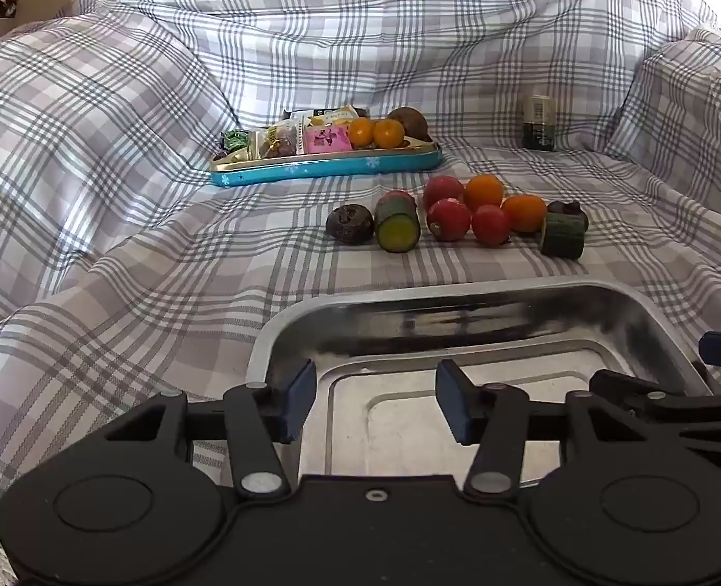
The distance separating the surface at <610, 323> and the surface at <401, 351> is roughly 0.145 m.
Of the surface at <98, 473> and the surface at <172, 146>, nearest the camera position is the surface at <98, 473>.
Along the camera's viewing axis, the surface at <401, 351> is 0.240 m out.
The depth at the surface at <497, 353> is 0.232 m.
